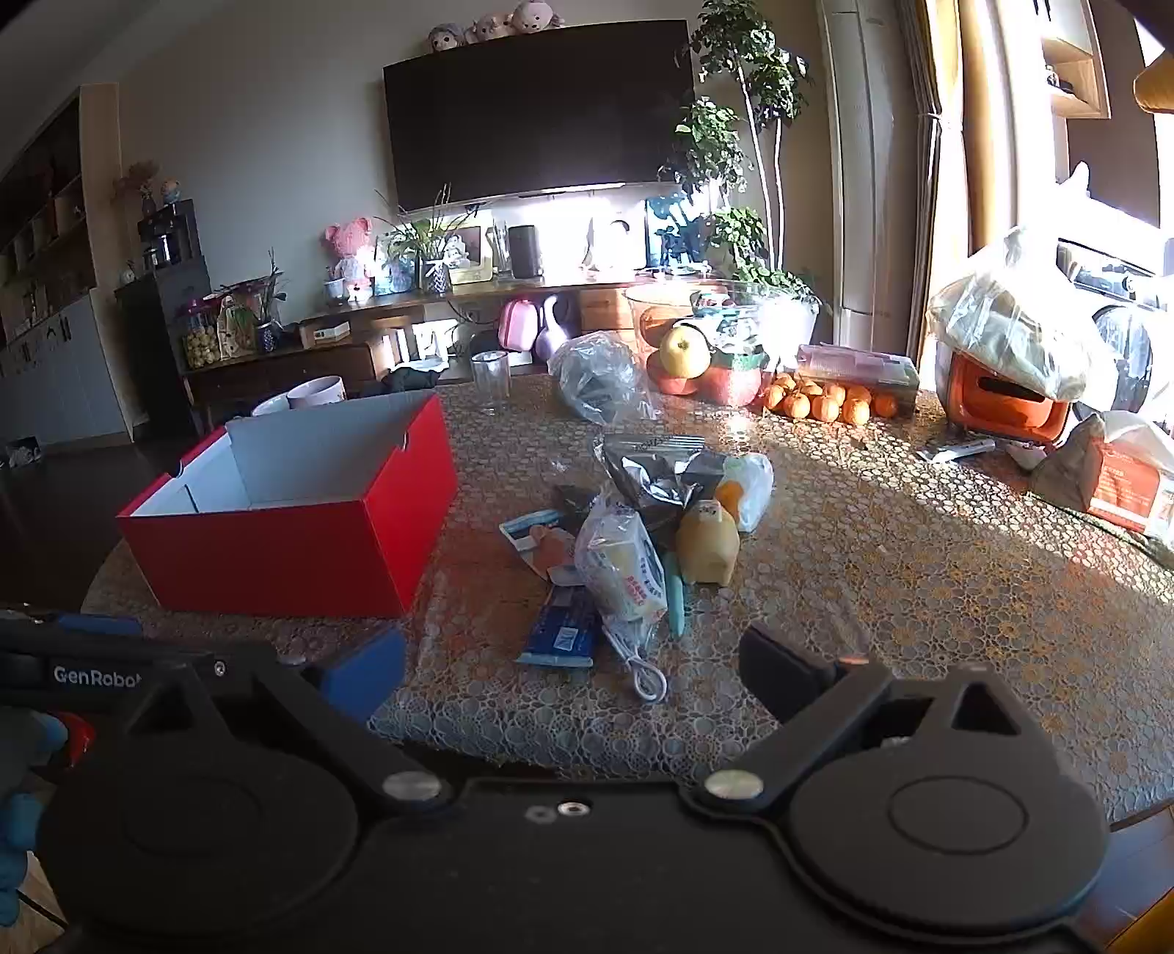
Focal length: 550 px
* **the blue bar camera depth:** 35.9 cm.
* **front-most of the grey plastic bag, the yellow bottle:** The yellow bottle.
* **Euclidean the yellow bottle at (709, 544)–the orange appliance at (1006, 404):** 49.2 cm.
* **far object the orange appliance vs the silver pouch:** The orange appliance.
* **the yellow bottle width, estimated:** 4.9 cm.
